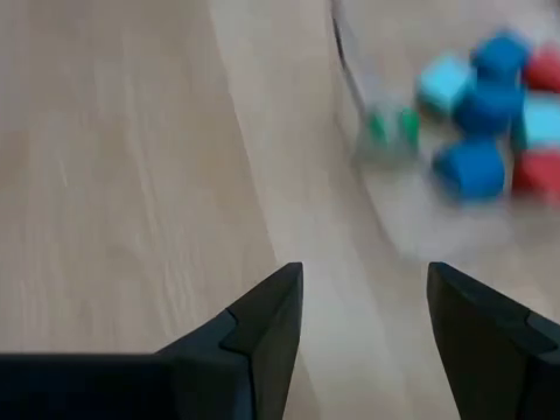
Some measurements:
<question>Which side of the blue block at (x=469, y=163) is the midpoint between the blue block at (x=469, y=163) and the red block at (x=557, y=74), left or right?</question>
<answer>right</answer>
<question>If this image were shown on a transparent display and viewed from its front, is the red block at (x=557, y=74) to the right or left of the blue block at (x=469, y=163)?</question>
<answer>right</answer>
